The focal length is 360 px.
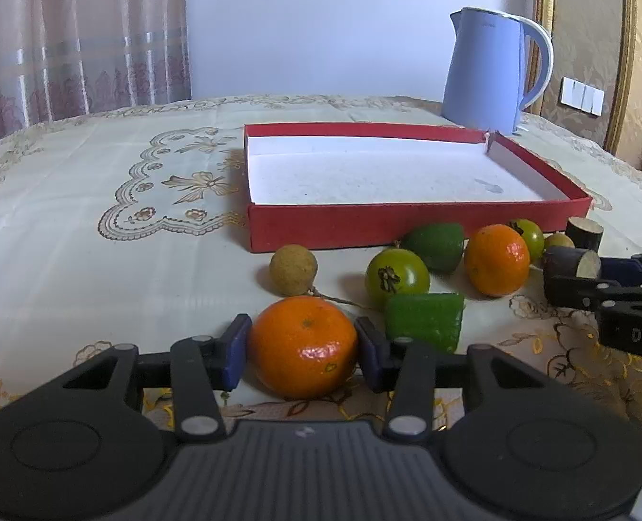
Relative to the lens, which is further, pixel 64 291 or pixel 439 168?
pixel 439 168

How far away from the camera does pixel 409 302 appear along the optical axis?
15.0cm

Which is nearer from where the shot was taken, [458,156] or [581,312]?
[581,312]

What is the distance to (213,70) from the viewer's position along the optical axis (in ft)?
3.841

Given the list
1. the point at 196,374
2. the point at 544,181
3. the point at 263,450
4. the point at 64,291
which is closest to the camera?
the point at 263,450

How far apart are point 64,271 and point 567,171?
0.609 m

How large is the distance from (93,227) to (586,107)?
1.304 metres

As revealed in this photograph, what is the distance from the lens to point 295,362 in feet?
0.401

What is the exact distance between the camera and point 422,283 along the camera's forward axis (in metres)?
0.173

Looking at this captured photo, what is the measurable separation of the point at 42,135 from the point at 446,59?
1179mm

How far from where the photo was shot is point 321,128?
368mm

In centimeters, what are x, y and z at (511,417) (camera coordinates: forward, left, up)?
(5.9, -3.9, -3.2)

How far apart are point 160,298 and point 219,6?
1.295m

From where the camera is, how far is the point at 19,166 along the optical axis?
340 mm

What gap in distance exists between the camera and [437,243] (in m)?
0.209

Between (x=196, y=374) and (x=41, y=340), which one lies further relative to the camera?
(x=41, y=340)

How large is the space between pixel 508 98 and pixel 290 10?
87.3cm

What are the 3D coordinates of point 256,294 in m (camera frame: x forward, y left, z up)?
(0.192, 0.035, -0.019)

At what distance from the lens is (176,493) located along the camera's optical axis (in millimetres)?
43

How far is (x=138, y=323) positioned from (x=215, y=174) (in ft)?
0.642

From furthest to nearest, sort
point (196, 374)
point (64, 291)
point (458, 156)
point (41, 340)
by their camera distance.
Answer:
point (458, 156)
point (64, 291)
point (41, 340)
point (196, 374)

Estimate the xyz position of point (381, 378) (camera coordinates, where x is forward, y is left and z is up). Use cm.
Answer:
(10.4, -1.9, -3.6)

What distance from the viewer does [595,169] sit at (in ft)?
1.546
